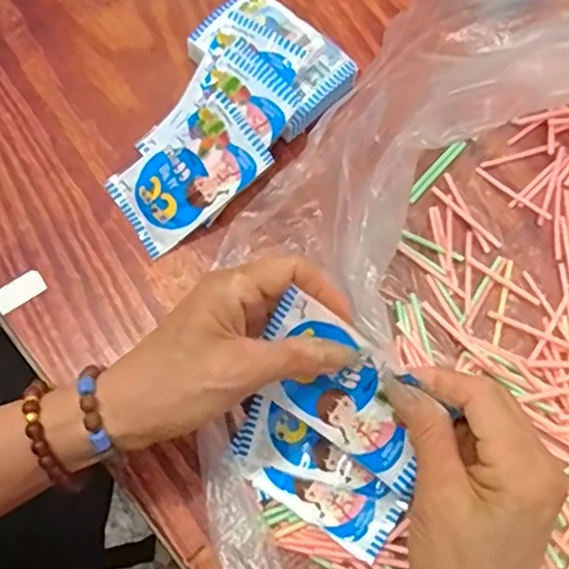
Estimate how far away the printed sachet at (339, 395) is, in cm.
34.0
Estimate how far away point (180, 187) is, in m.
0.441
